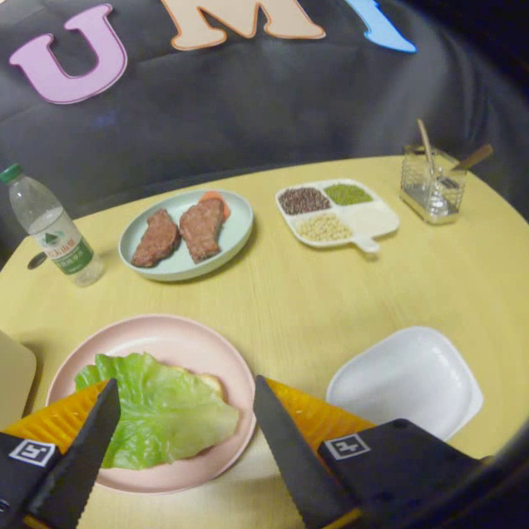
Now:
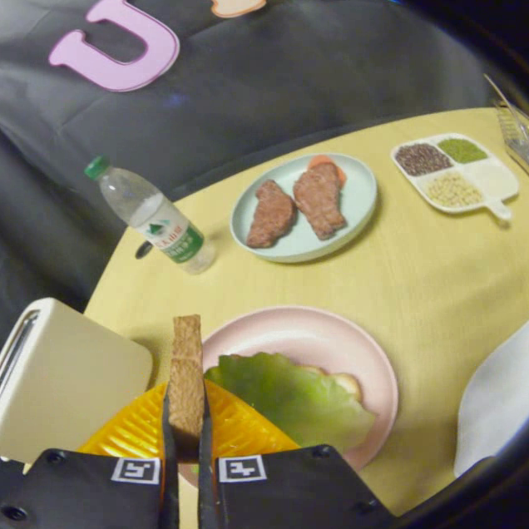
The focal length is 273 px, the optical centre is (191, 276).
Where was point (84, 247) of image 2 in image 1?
out of view
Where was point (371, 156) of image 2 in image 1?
[258, 196]
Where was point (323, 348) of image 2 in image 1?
[190, 353]
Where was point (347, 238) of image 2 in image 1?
[217, 263]
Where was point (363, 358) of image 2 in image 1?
[225, 363]
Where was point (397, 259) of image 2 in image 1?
[263, 283]
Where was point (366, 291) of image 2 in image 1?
[230, 308]
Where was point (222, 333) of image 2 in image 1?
[100, 336]
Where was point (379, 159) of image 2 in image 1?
[264, 198]
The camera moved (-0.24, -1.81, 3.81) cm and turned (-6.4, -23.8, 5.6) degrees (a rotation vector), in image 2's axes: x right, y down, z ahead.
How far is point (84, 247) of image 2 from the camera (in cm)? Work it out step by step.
In image 1: out of view, so can't triangulate
Depth: about 78.0 cm
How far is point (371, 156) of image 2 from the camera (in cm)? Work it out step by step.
In image 1: (258, 196)
Lens distortion: too large to triangulate
Depth: about 31.4 cm
